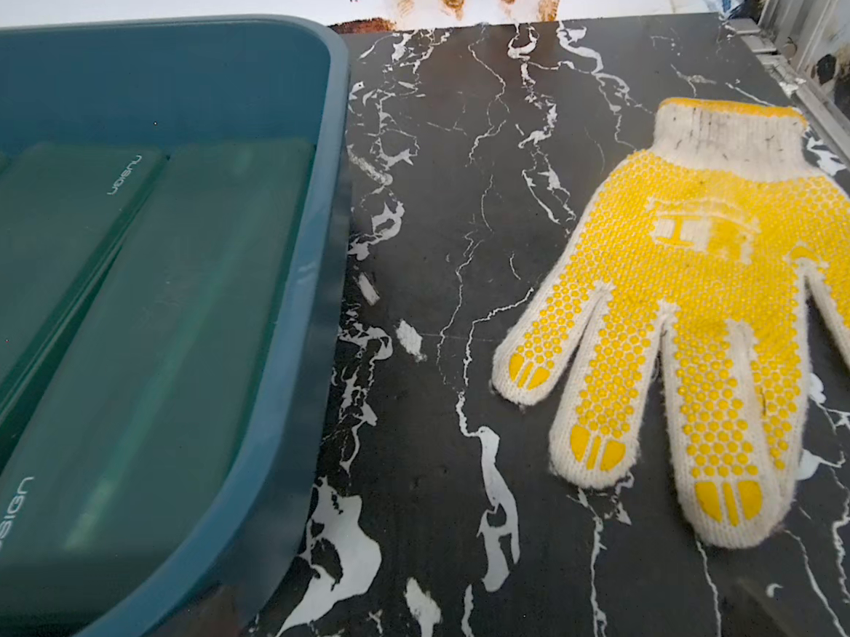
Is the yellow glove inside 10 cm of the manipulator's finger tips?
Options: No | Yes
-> No
